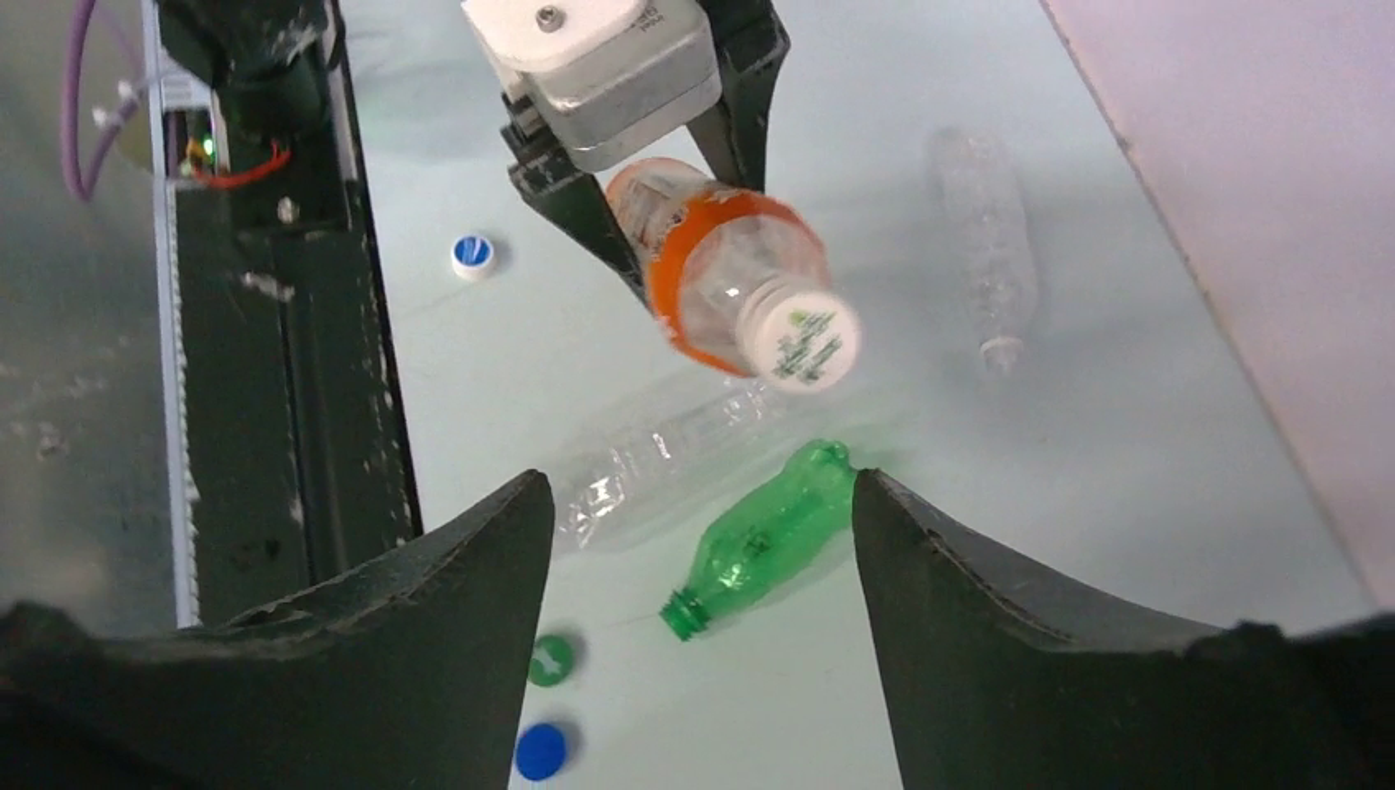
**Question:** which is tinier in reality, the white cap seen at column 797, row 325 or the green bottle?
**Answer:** white cap

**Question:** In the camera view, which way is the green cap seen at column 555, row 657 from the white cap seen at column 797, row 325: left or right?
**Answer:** left

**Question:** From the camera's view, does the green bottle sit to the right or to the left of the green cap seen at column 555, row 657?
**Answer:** right

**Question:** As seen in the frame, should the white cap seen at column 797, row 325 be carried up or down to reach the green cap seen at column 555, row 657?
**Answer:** down

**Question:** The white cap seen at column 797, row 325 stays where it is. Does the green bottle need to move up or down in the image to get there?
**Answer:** up

